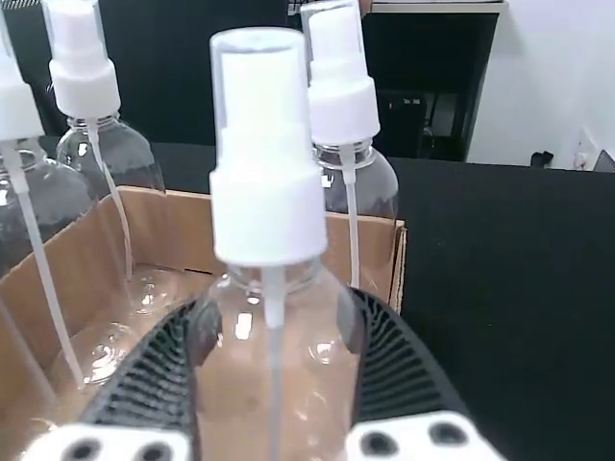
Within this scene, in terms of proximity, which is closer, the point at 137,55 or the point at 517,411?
the point at 517,411

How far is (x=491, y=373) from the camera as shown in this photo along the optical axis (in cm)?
20.1

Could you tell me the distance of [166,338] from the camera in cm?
10.3

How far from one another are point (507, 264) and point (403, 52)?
4.897 feet

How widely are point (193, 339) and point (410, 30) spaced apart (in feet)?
5.420

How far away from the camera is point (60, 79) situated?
17.3 cm

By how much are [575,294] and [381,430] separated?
0.208 meters

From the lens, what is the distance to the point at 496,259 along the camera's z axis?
0.863 ft

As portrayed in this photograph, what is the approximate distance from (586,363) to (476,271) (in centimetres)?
7.2

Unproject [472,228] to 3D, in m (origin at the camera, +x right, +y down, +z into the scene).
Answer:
(0.112, 0.001, 0.288)

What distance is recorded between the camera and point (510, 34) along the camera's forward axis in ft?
4.772

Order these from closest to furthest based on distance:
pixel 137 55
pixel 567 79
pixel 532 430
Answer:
pixel 532 430 < pixel 137 55 < pixel 567 79

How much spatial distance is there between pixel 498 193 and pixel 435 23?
4.675ft

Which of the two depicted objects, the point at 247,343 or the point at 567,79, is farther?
the point at 567,79

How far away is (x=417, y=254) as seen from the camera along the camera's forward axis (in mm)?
270

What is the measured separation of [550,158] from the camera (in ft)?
4.793

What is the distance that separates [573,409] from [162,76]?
0.685 meters

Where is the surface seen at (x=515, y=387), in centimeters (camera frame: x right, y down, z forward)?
(9.5, 7.2, 19.5)

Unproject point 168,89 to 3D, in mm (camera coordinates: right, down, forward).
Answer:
(-215, -222, 706)

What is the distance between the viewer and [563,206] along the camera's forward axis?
303 millimetres

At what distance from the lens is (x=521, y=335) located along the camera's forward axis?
0.217m

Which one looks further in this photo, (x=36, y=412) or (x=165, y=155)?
(x=165, y=155)

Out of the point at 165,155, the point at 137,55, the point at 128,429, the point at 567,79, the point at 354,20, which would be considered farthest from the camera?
the point at 567,79
